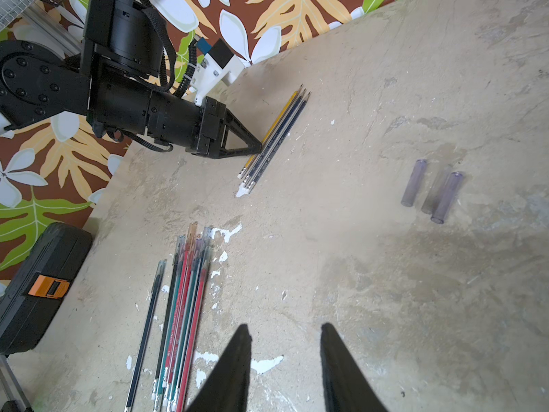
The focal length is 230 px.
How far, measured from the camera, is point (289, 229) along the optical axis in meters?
0.284

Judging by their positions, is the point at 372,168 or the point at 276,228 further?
the point at 276,228

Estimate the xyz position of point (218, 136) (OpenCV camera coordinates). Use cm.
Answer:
(-7.4, -8.6, 30.8)

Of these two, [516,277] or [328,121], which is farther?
[328,121]

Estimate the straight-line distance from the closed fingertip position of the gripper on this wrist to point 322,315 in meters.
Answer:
0.139

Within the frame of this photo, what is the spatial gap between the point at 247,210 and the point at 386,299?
207mm

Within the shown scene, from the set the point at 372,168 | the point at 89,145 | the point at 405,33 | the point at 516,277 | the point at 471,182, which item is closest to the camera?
the point at 516,277

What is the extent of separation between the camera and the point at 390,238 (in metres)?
0.216

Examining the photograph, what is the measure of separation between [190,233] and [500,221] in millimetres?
370

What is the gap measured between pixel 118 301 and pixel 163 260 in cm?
11.7

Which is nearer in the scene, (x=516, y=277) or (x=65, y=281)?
(x=516, y=277)

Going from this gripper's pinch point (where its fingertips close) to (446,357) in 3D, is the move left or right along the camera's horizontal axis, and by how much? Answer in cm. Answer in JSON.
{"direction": "right", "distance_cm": 12.0}

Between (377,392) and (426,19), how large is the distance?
1.392 feet

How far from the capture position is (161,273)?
37.7cm

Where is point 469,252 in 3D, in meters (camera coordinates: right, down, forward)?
(0.157, 0.035, 0.180)

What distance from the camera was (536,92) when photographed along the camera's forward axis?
7.98 inches

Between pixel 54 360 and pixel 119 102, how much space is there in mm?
469

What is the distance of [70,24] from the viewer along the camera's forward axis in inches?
25.20

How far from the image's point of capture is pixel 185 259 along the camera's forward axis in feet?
1.154

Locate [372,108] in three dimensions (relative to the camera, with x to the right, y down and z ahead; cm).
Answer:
(12.8, -11.8, 29.6)

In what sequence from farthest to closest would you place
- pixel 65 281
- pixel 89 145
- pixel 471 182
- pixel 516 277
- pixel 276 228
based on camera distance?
pixel 89 145 > pixel 65 281 > pixel 276 228 > pixel 471 182 > pixel 516 277

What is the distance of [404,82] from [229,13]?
0.417 metres

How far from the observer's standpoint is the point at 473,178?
0.657ft

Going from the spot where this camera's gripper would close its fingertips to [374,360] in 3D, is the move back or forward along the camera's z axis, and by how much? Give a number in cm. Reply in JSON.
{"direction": "forward", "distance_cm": 8.8}

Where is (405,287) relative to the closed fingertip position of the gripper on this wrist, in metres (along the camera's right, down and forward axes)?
(0.108, 0.015, 0.098)

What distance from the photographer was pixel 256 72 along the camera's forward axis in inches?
20.42

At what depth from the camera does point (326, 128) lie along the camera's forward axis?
0.325 metres
